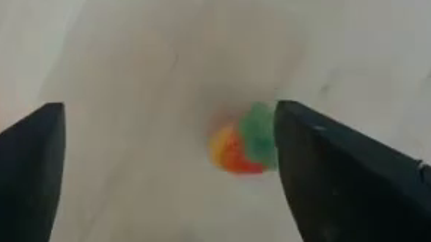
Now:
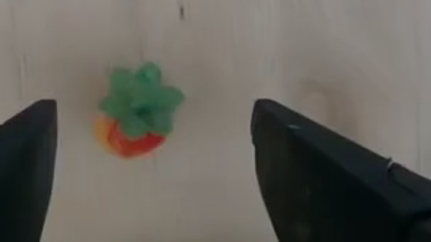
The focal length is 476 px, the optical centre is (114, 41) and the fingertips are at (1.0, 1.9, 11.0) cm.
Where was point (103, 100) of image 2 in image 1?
[237, 125]
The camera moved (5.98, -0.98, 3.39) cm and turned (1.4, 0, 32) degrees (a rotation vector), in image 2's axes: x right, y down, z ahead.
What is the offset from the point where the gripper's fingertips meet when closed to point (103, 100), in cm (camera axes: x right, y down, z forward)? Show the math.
Same point in image 1: (237, 125)
Lens distortion: small
Corrected for the turn = (237, 125) rotated by (-1.4, 0, -32) degrees = (266, 58)
Disparity in x = 266 − 103 = 163 px
Pixels from centre = 266 − 114 = 152 px
Depth = (focal length × move right − pixels from centre × move ahead) ÷ disparity = (476 × 5.98 − 152 × 3.39) ÷ 163 = (2846.48 − 515.28) ÷ 163 = 2331.2 ÷ 163 = 14.3 cm
Right of the camera = (x − centre x) × depth ÷ focal length = (103 − 114) × 14.3 ÷ 476 = -0.3 cm
Down from the camera = (y − centre y) × depth ÷ focal length = (100 − 41) × 14.3 ÷ 476 = 1.8 cm
Offset = (right, down, depth) − fingertips = (-0.3, 1.8, 14.3) − (1.0, 1.9, 11.0) = (-1.3, -0.1, 3.3) cm
Would closing now pinch that exact spot? no
